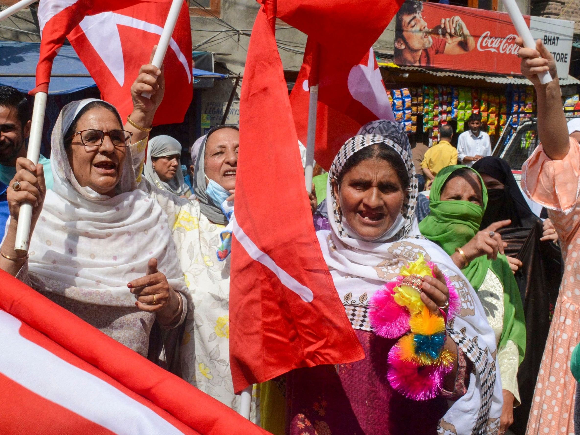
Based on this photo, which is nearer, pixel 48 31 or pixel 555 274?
pixel 48 31

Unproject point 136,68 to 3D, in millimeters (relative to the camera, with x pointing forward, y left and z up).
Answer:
(3013, 731, 708)

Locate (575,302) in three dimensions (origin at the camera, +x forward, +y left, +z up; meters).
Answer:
(2.62, -1.12, -0.33)

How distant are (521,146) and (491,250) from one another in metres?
5.93

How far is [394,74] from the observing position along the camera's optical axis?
12562mm

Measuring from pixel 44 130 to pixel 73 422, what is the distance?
27.0 feet

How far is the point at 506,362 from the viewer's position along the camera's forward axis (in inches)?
110

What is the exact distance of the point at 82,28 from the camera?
9.51ft

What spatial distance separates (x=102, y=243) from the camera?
2.21 metres

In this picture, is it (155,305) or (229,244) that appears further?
(229,244)

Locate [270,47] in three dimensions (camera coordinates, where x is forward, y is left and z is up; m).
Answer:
(2.24, 0.07, 0.59)

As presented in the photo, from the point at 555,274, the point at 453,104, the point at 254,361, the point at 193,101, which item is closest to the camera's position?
the point at 254,361

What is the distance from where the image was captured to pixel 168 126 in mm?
11231

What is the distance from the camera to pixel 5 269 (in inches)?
74.4

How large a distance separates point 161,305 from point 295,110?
148cm

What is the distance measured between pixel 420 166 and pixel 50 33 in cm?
1060

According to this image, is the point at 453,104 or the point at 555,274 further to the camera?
the point at 453,104

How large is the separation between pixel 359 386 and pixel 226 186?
1.30 m

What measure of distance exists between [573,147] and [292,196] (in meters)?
1.23

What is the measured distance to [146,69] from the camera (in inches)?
89.9

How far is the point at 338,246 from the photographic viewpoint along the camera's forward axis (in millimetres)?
2252

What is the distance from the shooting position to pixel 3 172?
3.31 meters

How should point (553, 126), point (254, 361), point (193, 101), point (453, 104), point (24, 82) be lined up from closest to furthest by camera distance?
point (254, 361), point (553, 126), point (24, 82), point (193, 101), point (453, 104)
